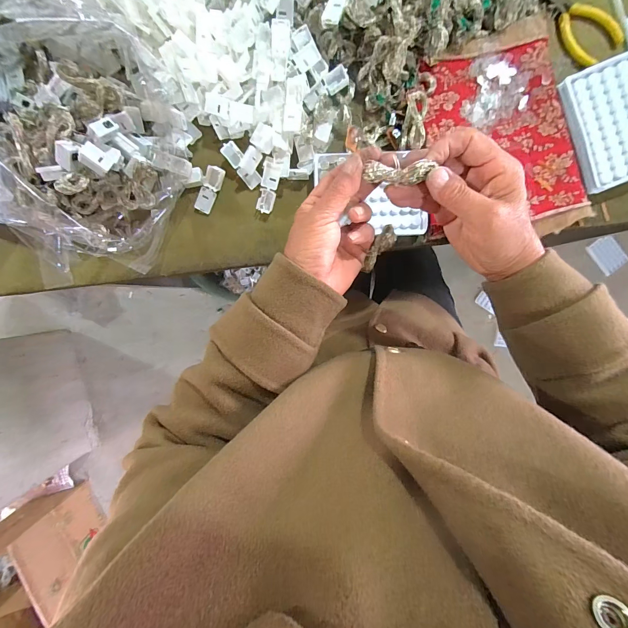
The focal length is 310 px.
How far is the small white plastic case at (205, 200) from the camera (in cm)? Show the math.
Edge pixels: (210, 188), (200, 212)
Actual size: about 3.3 cm
Apparent size = sqrt((210 - 200)^2 + (212 - 188)^2) = 26 px
Distance = focal length * actual size / apparent size = 310 * 3.3 / 26 = 39.3 cm
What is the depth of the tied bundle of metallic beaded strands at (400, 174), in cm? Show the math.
Edge pixels: (363, 170), (436, 168)
Actual size: about 5.8 cm
Apparent size = sqrt((436 - 363)^2 + (170 - 168)^2) = 73 px
Distance = focal length * actual size / apparent size = 310 * 5.8 / 73 = 24.6 cm
